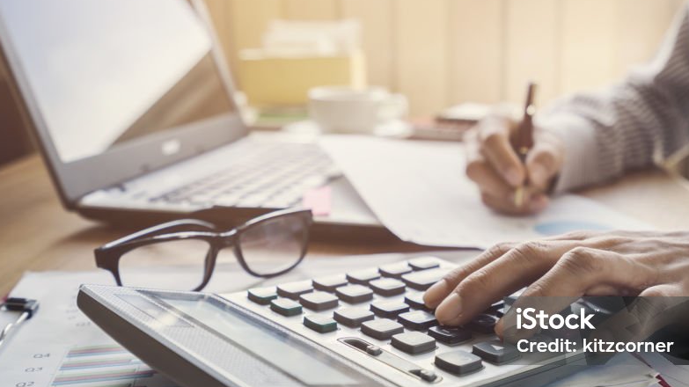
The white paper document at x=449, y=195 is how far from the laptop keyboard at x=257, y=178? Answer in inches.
4.7 inches.
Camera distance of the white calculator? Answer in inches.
18.1 inches.
